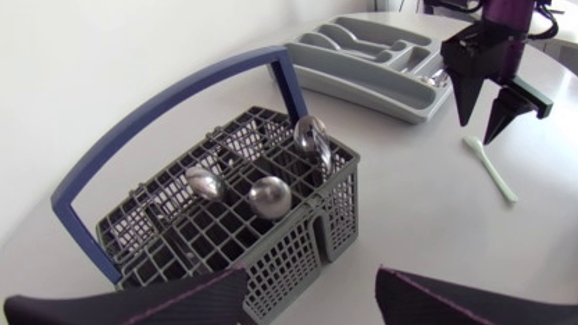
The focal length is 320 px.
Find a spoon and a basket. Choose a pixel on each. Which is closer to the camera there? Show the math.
Spoon: at (271, 192), depth ≈ 20.3 cm
Basket: at (172, 235), depth ≈ 23.3 cm
Depths: 20.3 < 23.3
Closer: spoon
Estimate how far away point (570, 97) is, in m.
0.480
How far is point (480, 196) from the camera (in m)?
0.359
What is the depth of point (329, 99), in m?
0.539
